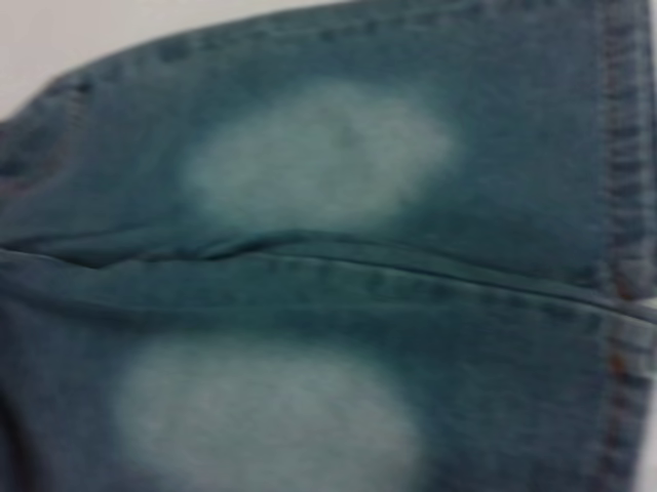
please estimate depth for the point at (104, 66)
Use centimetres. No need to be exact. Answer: Approximately 48 cm
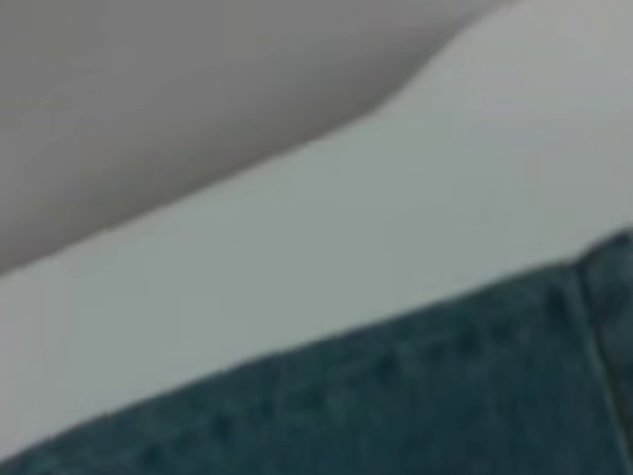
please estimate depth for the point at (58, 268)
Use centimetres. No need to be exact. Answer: Approximately 46 cm
